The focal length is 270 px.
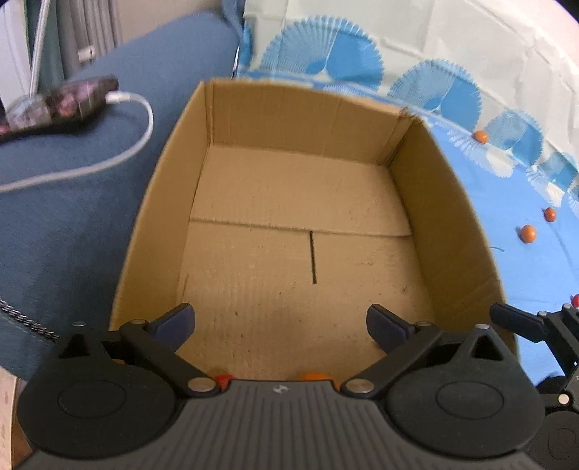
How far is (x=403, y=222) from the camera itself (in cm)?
31.1

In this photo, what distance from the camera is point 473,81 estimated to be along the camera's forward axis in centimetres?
43.9

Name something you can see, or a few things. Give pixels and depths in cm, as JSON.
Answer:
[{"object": "cardboard box", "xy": [231, 109], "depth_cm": 29.5}]

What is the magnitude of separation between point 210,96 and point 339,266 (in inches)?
9.56

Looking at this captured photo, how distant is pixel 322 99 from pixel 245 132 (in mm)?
108

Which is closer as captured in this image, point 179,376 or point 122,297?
point 179,376

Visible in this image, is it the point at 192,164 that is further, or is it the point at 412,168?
the point at 412,168

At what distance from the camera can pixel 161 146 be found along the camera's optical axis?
0.232 metres

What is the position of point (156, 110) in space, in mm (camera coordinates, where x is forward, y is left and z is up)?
(228, 127, 133)

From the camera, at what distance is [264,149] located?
0.349 meters

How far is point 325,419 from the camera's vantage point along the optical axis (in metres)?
0.048

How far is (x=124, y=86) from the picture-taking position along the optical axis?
207mm

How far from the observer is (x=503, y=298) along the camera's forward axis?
0.159 m

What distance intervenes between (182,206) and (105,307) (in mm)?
119

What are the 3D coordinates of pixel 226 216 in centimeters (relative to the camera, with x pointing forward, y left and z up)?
(28.3, 6.0, 2.7)

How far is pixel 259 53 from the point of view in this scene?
0.469 m

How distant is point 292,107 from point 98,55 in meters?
0.706

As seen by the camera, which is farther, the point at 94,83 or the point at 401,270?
the point at 401,270
